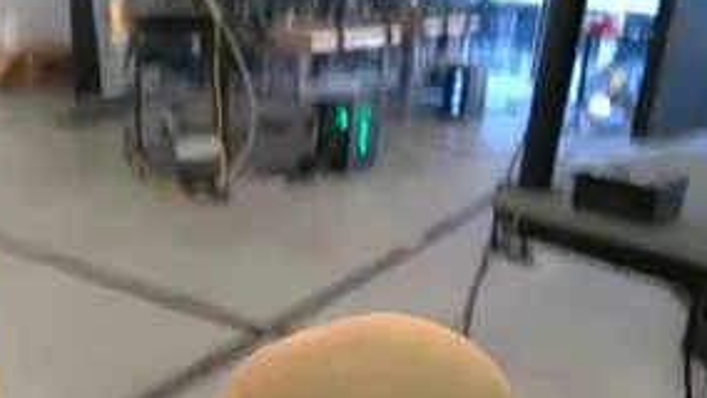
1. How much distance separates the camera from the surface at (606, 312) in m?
3.26 metres.
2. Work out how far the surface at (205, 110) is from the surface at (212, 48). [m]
0.42 metres.
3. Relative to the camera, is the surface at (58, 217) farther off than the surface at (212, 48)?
No.
